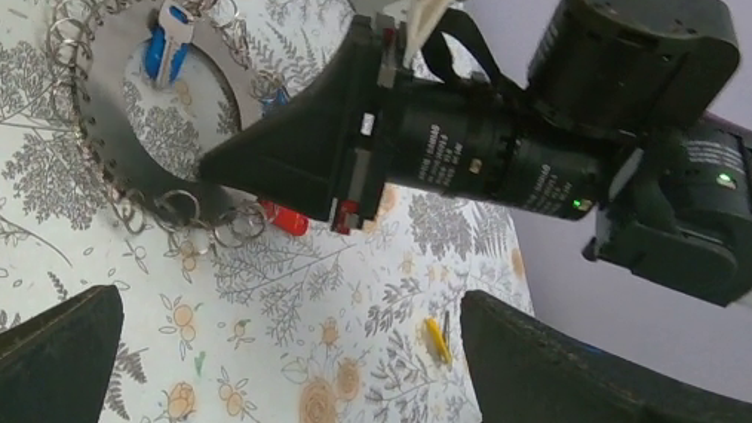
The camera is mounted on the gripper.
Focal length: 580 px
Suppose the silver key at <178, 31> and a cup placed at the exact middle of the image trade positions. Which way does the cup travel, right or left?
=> Left.
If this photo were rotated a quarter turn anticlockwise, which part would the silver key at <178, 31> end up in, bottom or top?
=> Bottom.
